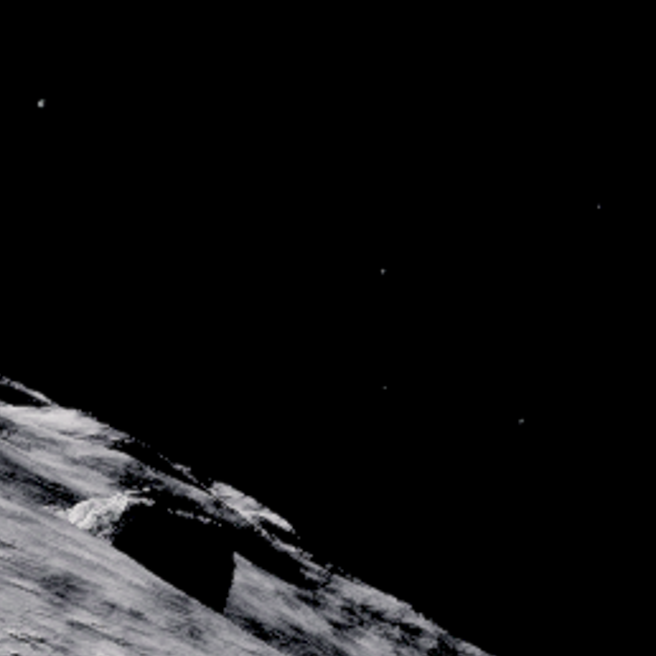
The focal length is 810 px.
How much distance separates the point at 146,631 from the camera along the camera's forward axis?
29.8m

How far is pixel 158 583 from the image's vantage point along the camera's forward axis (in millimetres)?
46706

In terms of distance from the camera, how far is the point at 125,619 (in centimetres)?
3010

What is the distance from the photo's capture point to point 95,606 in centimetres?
2920

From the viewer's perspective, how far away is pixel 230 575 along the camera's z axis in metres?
62.1

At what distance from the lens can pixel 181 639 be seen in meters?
32.4
